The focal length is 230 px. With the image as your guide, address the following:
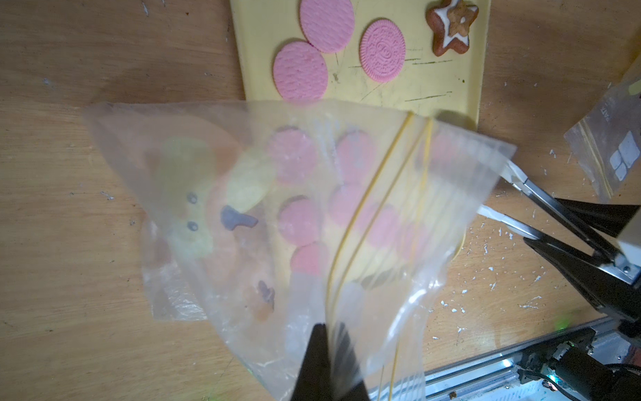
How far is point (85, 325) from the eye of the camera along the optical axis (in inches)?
7.43

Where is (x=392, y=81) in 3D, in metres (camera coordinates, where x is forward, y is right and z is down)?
(0.215, 0.067, -0.102)

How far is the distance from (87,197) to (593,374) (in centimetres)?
71.3

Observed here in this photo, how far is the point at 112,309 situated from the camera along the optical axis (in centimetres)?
19.2

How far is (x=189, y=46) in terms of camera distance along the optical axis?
16.4cm

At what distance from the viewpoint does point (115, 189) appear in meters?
0.172

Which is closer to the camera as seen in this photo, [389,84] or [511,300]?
[389,84]

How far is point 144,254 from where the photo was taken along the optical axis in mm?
187

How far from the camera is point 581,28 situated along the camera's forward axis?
10.55 inches

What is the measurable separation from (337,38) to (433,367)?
1.384ft

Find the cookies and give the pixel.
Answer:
[298, 222]

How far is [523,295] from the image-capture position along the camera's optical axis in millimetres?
374

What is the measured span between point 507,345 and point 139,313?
0.540 metres

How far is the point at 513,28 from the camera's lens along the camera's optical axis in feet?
0.789

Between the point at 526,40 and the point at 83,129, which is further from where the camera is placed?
the point at 526,40

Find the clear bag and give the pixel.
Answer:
(344, 280)

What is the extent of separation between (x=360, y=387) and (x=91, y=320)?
233 mm

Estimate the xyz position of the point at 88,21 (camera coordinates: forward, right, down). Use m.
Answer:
(0.146, -0.140, -0.101)
